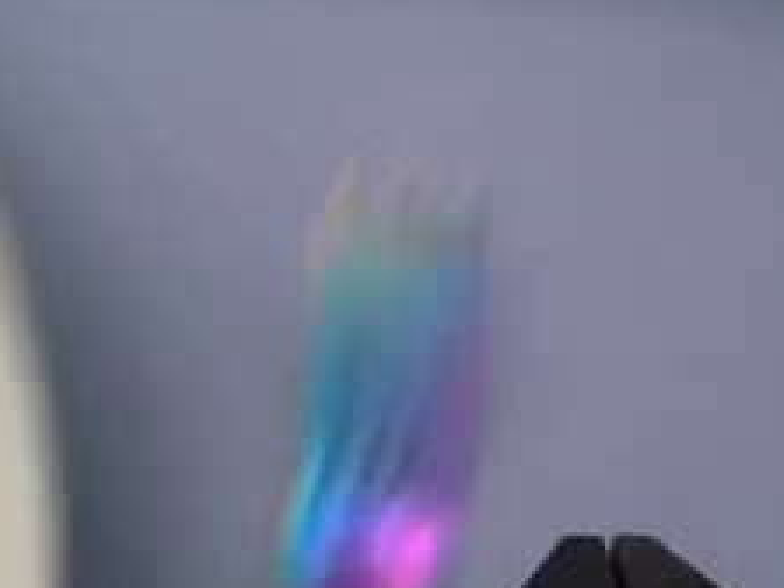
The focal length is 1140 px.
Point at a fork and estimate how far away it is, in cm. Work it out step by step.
Position in the image: (379, 484)
Edge pixels: (292, 487), (455, 505)
Apparent span = √((455 - 292)² + (505 - 487)²) = 164 px
Real span ≈ 2.5 cm
Distance from the camera = focal length · real span / apparent span = 1140 · 2.5 / 164 = 17.4 cm
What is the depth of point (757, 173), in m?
0.18
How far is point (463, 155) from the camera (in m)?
0.18
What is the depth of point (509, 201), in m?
0.18
